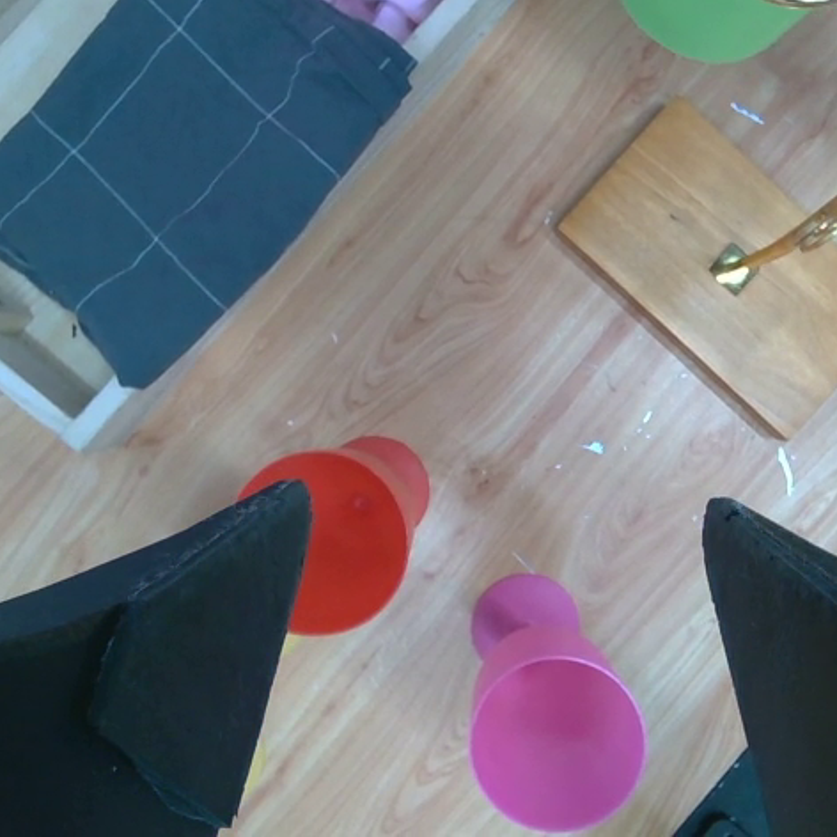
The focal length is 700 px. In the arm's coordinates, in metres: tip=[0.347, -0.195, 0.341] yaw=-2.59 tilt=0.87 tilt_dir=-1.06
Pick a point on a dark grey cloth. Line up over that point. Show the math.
Dark grey cloth: pixel (187, 144)
Going straight down, the gripper lands at: (488, 443)
Gap right in the image ≈ -0.184 m
Gap up in the image ≈ 0.176 m
Image right, in the arm's axes = (cos(yaw), sin(yaw)) = (cos(-2.59), sin(-2.59)) = (-0.852, -0.524)
Image up, in the arm's axes = (-sin(yaw), cos(yaw)) = (0.524, -0.852)
Move = gap right · image right + gap up · image up = -0.184 · (-0.852, -0.524) + 0.176 · (0.524, -0.852) = (0.249, -0.054) m
New position = tip + move = (0.347, -0.195) + (0.249, -0.054) = (0.596, -0.249) m
Length of the move = √(0.249² + (-0.054)²) = 0.255 m
Already lined up (within 0.02 m)? 0.255 ≥ 0.02, so no
